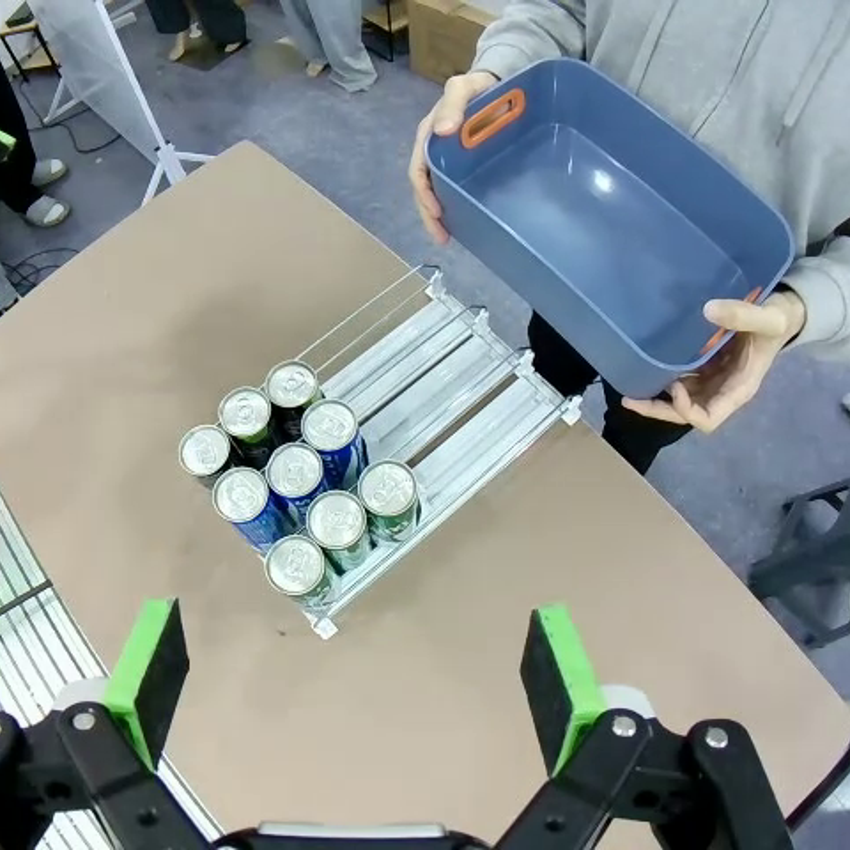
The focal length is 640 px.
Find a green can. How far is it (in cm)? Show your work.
Pixel: (296, 567)
Endpoints: (284, 592), (322, 553)
Span in pixels = √((322 - 284)² + (592 - 553)²) = 54 px
Real span ≈ 4.7 cm
Depth = focal length · real span / span in pixels = 640 · 4.7 / 54 = 55.7 cm
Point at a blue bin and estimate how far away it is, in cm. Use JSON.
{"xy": [587, 202], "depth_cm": 54.0}
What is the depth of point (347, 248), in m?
0.823
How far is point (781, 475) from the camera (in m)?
1.520
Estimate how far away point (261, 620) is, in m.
0.658
